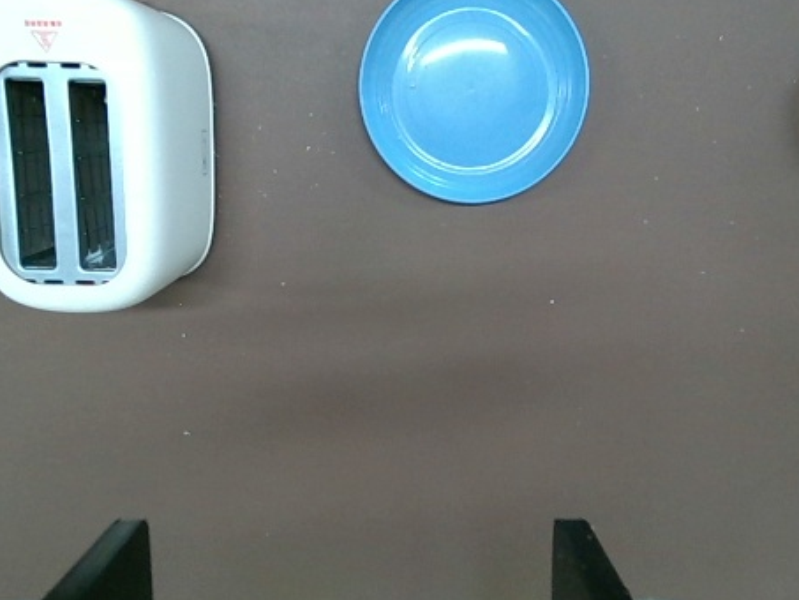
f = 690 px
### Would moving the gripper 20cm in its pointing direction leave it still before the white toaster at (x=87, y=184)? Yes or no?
Yes.

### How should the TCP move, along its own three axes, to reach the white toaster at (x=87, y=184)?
You'd move 21.0cm left, 9.9cm up and 32.7cm forward.

